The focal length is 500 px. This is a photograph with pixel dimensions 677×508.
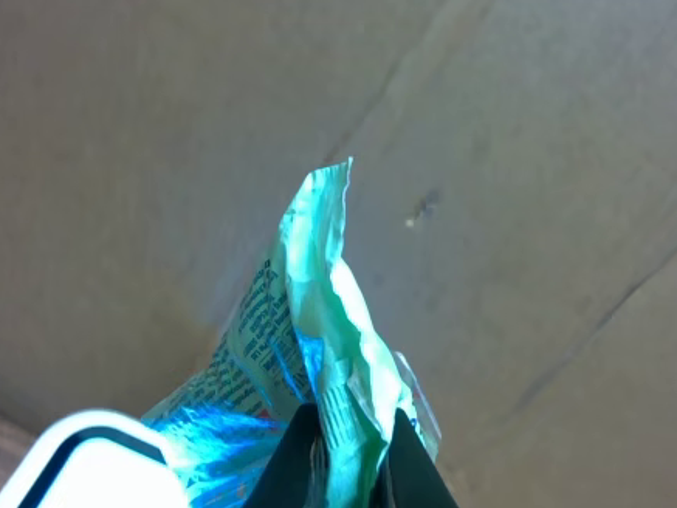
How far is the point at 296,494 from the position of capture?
0.062 m

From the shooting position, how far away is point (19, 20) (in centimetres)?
23.8

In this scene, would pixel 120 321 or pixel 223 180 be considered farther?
pixel 120 321

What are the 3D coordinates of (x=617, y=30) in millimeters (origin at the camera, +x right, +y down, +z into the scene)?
(109, -87, 188)

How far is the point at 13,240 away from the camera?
0.891ft

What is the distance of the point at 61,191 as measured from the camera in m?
0.258

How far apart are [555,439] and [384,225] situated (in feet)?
0.448

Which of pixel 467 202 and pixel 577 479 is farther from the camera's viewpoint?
pixel 577 479

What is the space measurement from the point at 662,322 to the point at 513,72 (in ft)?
0.423

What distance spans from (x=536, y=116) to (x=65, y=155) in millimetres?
222

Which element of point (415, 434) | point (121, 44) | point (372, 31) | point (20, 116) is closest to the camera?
point (415, 434)

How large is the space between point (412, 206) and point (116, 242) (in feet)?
0.494

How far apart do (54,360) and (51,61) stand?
15.9 centimetres

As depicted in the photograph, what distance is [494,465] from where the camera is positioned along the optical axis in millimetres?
255

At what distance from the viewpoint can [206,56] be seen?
224 millimetres

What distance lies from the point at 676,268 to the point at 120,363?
0.279m

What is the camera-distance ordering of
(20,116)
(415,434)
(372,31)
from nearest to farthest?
(415,434), (372,31), (20,116)

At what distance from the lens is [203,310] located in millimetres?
261

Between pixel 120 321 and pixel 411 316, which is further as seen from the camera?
pixel 120 321

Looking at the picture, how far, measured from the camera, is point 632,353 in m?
0.224

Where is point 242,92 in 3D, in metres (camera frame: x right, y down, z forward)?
(-0.042, -0.072, 0.225)

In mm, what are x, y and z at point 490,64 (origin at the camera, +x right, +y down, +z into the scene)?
(62, -78, 201)

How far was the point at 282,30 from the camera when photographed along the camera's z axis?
0.214 m
